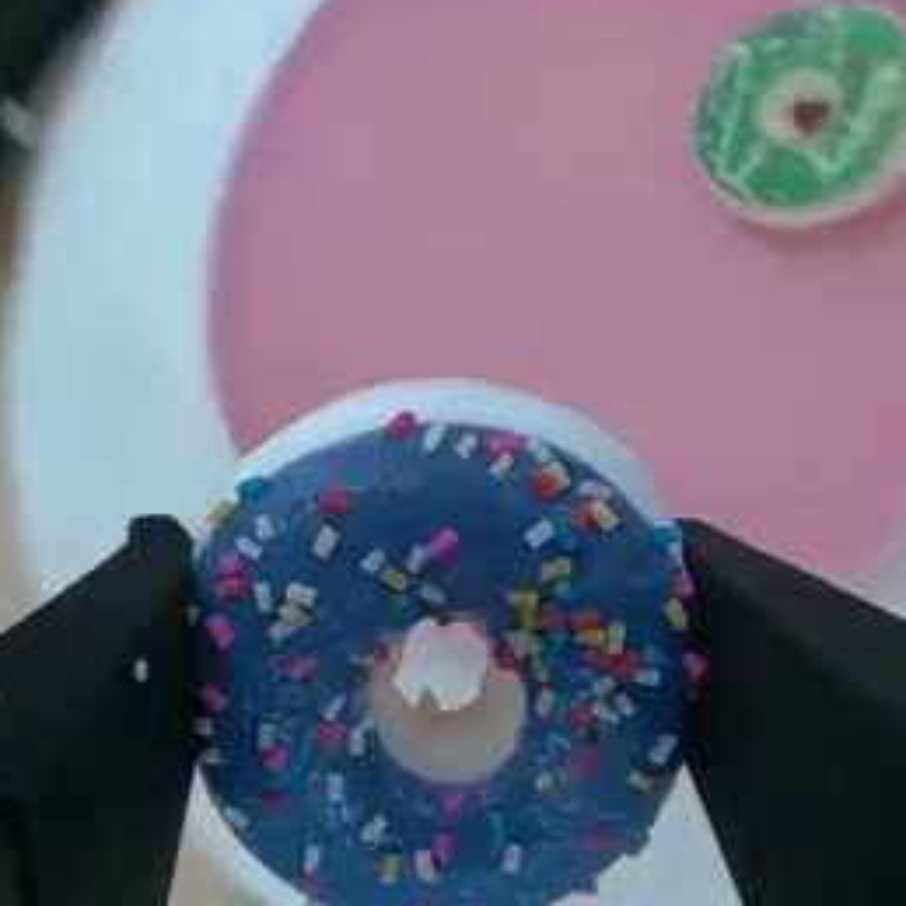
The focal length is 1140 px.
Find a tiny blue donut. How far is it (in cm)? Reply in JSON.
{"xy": [439, 582], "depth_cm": 8.9}
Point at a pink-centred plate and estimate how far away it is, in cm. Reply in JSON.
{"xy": [477, 232], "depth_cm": 28.3}
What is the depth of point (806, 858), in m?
0.079
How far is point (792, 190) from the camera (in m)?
0.230
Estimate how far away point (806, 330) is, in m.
0.227
